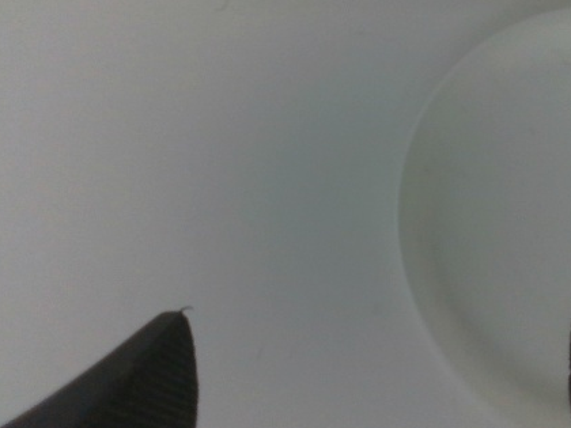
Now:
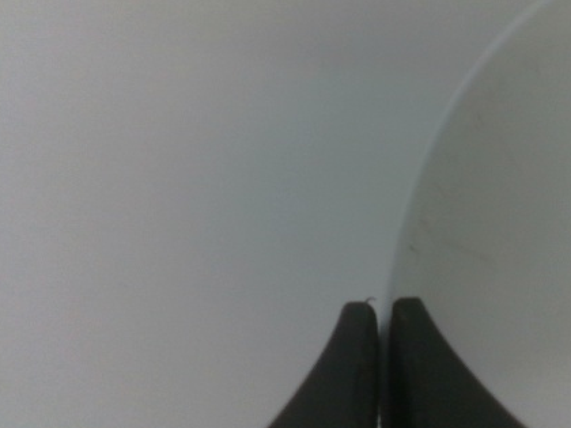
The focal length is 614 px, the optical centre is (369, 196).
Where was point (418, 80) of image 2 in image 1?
[447, 16]
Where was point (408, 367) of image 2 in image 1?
on the gripper
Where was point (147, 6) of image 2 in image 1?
out of view
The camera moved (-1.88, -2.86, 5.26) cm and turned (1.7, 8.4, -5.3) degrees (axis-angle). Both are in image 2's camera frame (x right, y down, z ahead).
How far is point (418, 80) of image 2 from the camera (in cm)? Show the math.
Same point in image 1: (447, 16)
Lens distortion: small
With the camera's turn undone = (447, 16) rotated by (-1.7, -8.4, 5.3) degrees = (372, 41)
Disparity in x = 372 - 418 = -46 px
Pixels from centre = 372 - 369 = 3 px
Depth = (focal length · move right - pixels from centre · move ahead) / disparity = (614 · (-1.88) - 3 · 5.26) / (-46) = (-1154.32 - 15.78) / (-46) = -1170.1 / (-46) = 25.4 cm
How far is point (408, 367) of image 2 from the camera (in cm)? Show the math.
Same point in image 1: it moves with the camera, so can't triangulate
Depth by eye ≈ 9.1 cm
